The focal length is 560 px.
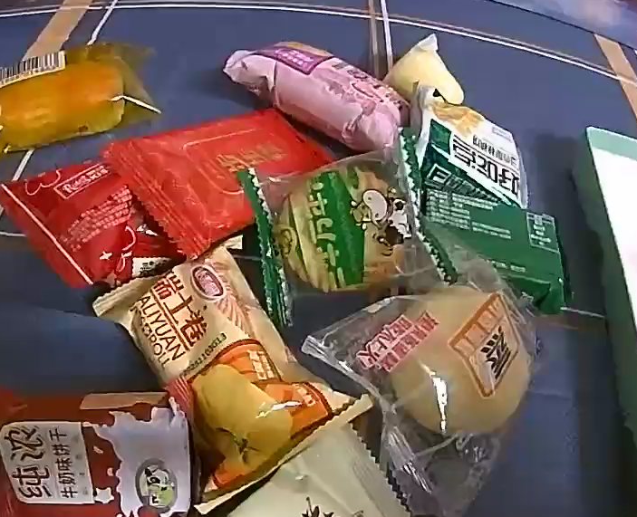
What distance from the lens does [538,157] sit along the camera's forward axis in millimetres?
315

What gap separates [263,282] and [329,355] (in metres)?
0.075

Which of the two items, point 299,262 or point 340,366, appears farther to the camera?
point 299,262

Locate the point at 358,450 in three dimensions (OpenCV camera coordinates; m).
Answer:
(0.016, 0.067, 0.192)

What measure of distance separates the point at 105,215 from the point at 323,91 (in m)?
0.127

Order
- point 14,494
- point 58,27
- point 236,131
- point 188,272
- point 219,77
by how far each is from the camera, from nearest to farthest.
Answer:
1. point 14,494
2. point 188,272
3. point 236,131
4. point 219,77
5. point 58,27

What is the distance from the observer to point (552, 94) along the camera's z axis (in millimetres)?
355

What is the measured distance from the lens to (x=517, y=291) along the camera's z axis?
0.234 metres

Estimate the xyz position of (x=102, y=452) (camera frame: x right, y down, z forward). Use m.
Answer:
(-0.069, 0.063, 0.162)

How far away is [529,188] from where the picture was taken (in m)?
0.298

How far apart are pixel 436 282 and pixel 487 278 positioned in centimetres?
2.0

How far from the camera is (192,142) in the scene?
232 millimetres

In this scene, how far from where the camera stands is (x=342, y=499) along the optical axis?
184 millimetres

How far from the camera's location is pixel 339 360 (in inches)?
6.90

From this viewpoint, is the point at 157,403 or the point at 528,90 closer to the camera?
the point at 157,403

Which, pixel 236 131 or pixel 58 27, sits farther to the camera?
pixel 58 27

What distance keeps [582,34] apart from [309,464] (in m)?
0.428

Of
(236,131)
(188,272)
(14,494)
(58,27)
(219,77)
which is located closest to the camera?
(14,494)

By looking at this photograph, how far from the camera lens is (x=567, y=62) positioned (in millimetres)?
386

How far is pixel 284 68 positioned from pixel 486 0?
25.7 cm

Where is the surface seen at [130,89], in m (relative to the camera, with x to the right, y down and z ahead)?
(-0.095, -0.094, 0.279)

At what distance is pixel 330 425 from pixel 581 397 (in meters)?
0.129

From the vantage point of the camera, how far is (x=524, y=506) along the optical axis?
20.0 cm
